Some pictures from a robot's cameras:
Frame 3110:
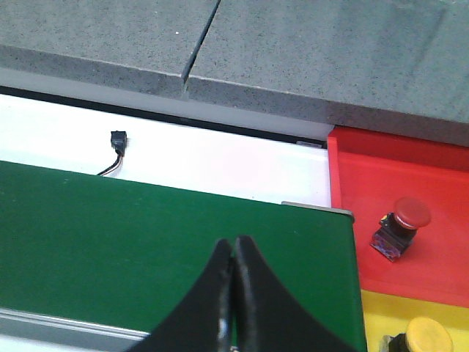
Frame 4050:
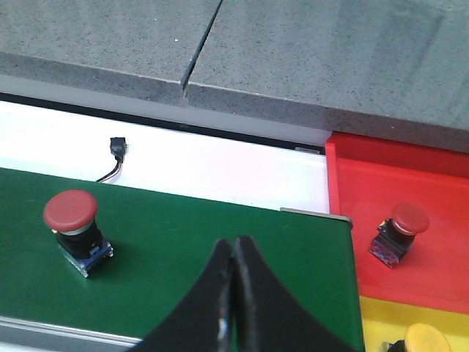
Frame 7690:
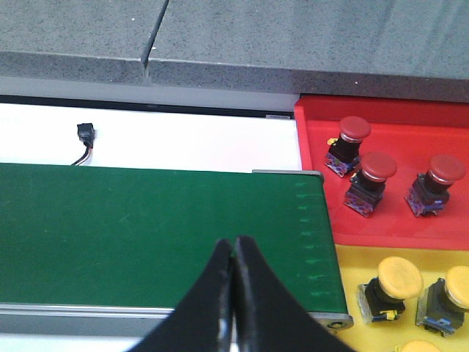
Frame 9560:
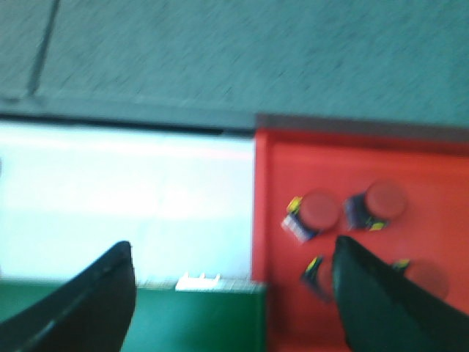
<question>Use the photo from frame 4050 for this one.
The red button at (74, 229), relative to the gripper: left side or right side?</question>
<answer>left</answer>
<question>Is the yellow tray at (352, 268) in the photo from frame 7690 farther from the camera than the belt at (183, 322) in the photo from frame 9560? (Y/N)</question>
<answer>Y</answer>
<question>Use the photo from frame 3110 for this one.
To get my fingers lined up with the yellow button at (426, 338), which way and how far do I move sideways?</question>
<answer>right 15.5 centimetres</answer>
